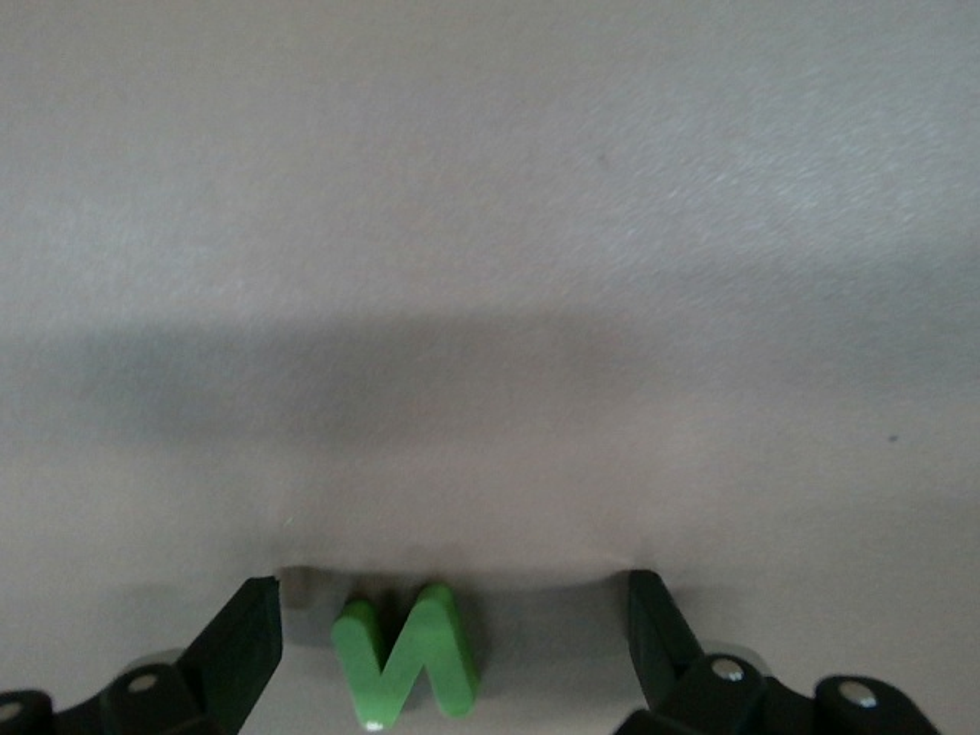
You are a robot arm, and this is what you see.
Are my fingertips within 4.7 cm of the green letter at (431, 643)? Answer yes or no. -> Yes
